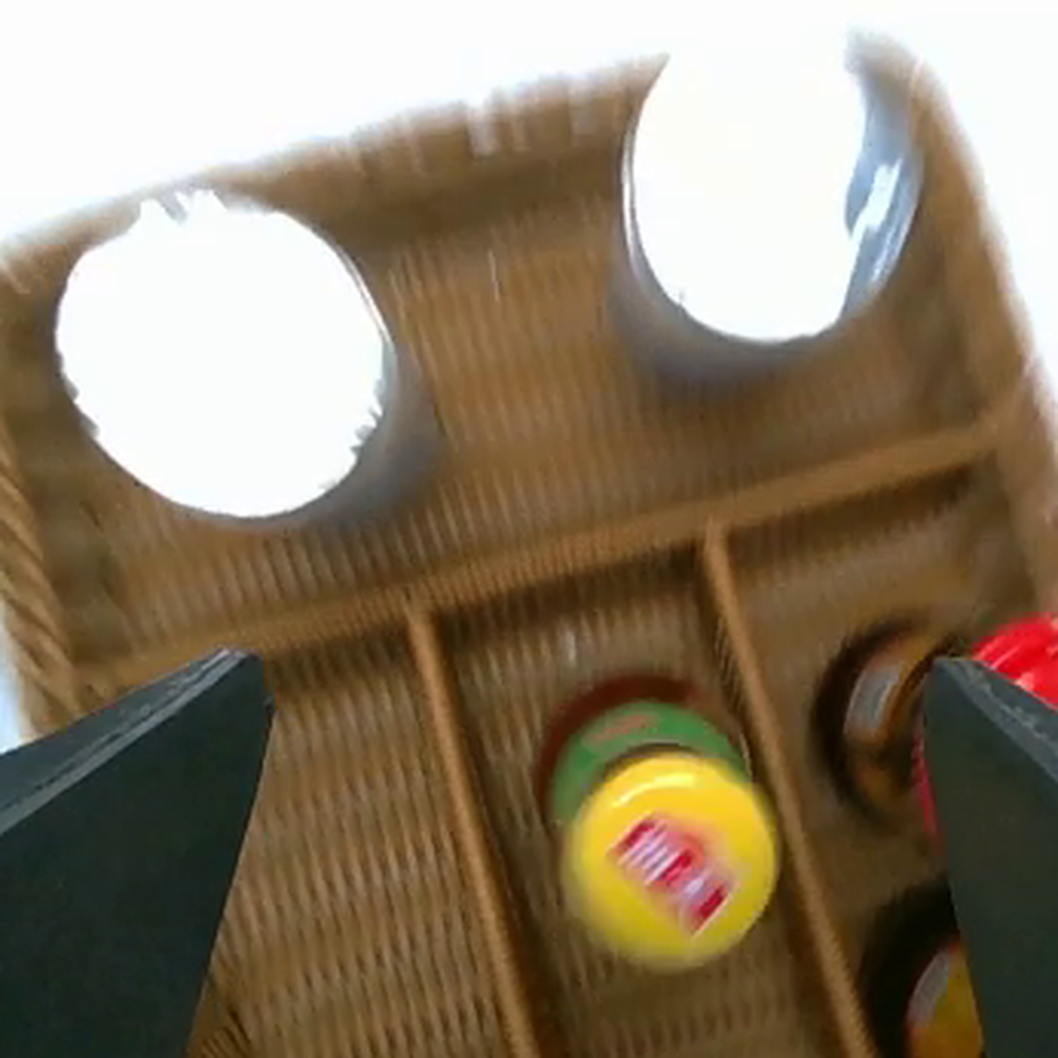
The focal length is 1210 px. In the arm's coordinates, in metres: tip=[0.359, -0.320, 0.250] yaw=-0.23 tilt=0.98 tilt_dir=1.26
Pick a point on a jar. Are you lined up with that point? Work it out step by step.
Jar: pixel (649, 799)
Going straight down, the gripper lands at: (524, 669)
Error right in the image ≈ 0.014 m
Error up in the image ≈ -0.018 m
Image right, in the arm's axes = (cos(yaw), sin(yaw)) = (cos(-0.23), sin(-0.23)) = (0.974, -0.228)
Image up, in the arm's axes = (-sin(yaw), cos(yaw)) = (0.228, 0.974)
Move = error right · image right + error up · image up = 0.014 · (0.974, -0.228) + (-0.018) · (0.228, 0.974) = (0.010, -0.021) m
New position = tip + move = (0.359, -0.320) + (0.010, -0.021) = (0.369, -0.341) m
Length of the move = √(0.010² + (-0.021)²) = 0.023 m
Lined up (within 0.02 m)? 0.023 ≥ 0.02, so no
